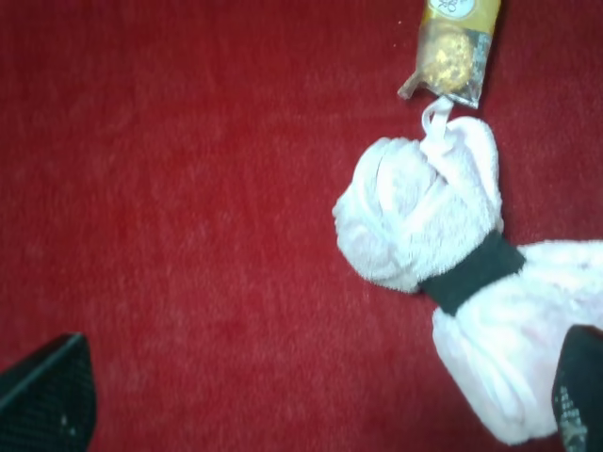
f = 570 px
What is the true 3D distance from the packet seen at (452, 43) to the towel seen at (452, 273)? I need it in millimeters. about 148 mm
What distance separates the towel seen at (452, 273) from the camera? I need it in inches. about 12.1 in
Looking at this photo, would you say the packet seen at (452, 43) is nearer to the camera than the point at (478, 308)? no
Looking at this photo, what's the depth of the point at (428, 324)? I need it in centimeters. about 37.3 cm
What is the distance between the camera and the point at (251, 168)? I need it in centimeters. about 38.5 cm
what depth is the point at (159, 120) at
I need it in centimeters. about 38.9 cm
